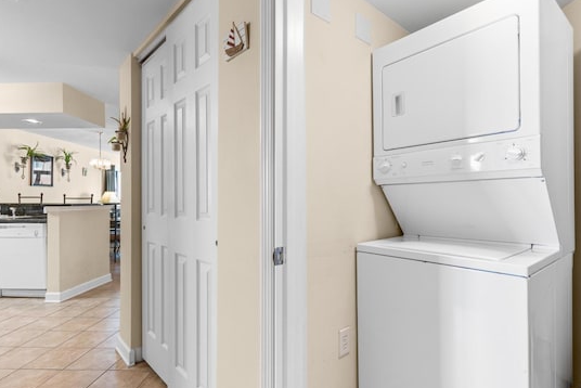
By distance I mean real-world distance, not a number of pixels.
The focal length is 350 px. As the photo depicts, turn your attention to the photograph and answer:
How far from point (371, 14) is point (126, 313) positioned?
96.1 inches

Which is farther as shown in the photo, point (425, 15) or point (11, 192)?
point (11, 192)

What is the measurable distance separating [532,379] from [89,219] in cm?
466

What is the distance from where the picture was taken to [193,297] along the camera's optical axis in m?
1.73

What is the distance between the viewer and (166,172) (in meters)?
2.04

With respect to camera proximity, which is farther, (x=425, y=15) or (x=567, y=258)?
(x=425, y=15)

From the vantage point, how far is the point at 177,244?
1916 mm

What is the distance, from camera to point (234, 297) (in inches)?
52.0

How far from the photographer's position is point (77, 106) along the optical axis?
3.76 m

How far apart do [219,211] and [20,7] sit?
181 cm

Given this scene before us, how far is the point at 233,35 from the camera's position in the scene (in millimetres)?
1320

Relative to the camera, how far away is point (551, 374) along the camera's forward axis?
132cm

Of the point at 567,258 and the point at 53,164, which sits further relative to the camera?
the point at 53,164

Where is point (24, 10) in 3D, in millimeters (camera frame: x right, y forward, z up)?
(-1552, 2034, 1072)

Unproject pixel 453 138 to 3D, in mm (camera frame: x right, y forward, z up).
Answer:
(690, 1491, 236)

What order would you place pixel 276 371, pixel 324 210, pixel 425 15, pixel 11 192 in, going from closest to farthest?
pixel 276 371 < pixel 324 210 < pixel 425 15 < pixel 11 192

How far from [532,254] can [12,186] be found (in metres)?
7.45

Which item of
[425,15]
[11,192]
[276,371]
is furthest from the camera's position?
[11,192]

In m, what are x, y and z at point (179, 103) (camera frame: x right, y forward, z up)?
(-0.60, 1.90, 0.49)

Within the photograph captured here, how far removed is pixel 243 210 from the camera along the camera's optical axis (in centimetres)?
127

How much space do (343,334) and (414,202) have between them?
0.72 m

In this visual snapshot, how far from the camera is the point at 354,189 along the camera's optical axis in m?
1.66

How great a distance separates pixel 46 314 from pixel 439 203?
373cm
